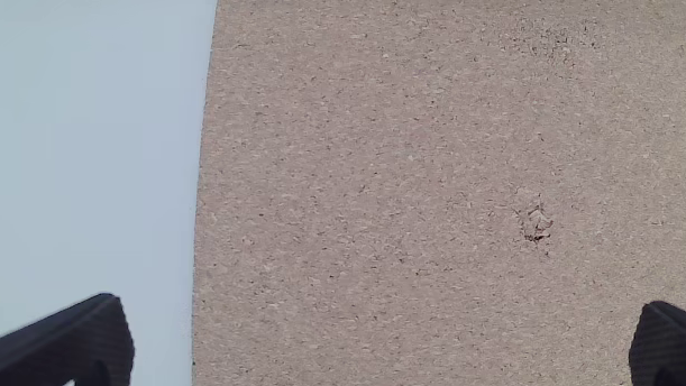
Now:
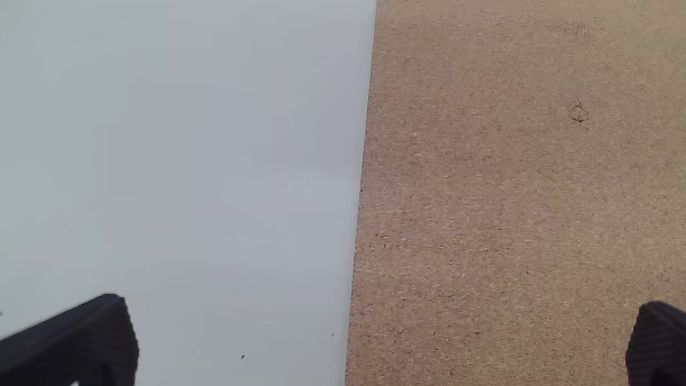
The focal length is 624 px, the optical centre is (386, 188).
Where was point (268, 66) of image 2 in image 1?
[59, 122]
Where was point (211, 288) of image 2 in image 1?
out of view
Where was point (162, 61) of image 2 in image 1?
out of view
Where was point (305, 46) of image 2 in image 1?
[108, 81]
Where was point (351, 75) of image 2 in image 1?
[173, 142]
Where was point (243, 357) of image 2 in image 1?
out of view
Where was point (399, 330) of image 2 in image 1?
out of view
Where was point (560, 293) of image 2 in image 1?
out of view
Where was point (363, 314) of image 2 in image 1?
out of view
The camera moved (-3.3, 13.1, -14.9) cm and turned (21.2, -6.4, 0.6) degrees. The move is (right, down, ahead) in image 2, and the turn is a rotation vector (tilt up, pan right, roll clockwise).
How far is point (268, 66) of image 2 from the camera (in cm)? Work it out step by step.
Match in image 1: (59, 122)
Lens distortion: too large to triangulate
Depth ≈ 37.0 cm
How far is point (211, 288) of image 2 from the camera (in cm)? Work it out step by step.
Match in image 1: out of view, so can't triangulate
Depth ≈ 29.9 cm
